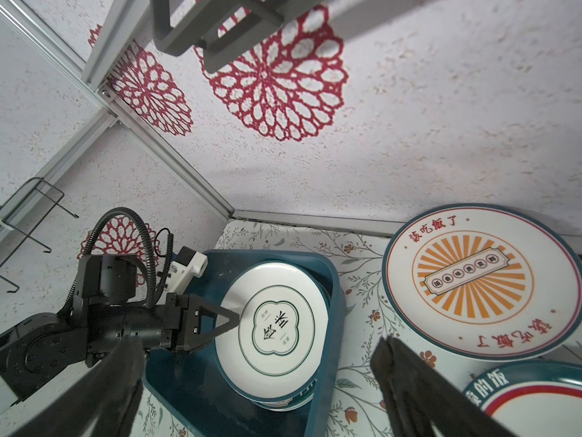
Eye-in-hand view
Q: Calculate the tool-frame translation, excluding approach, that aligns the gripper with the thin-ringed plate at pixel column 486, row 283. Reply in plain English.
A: In the end effector's frame, pointing the fingers straight at the thin-ringed plate at pixel column 486, row 283 calls for a shift of 0.257 m to the right and 0.106 m down.
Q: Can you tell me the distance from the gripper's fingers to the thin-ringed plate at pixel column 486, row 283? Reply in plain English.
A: The distance from the fingertips to the thin-ringed plate at pixel column 486, row 283 is 0.316 m.
